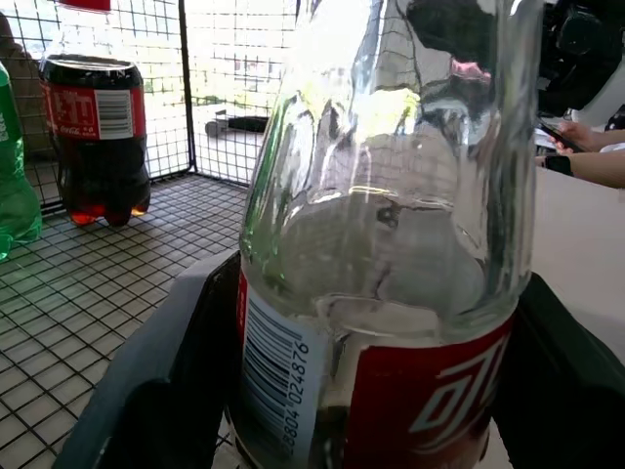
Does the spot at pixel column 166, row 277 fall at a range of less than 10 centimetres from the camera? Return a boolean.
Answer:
false
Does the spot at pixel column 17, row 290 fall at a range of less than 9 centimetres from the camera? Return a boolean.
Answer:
false
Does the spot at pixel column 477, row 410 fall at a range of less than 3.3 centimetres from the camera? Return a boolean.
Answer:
false
